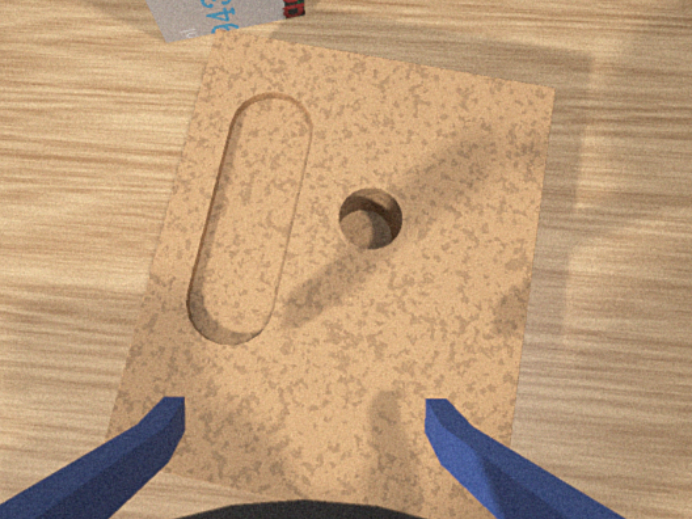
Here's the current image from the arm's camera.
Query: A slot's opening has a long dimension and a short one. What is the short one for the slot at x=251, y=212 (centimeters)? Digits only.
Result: 3.5
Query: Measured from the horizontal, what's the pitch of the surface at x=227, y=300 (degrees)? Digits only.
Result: 0
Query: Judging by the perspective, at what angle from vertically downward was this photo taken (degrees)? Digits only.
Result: 10
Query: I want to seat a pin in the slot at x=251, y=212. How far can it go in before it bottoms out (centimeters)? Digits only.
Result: 0.6
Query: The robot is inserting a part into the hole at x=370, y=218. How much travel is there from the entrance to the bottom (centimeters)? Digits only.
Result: 3.4
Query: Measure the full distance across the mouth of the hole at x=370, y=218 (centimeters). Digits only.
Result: 2.6
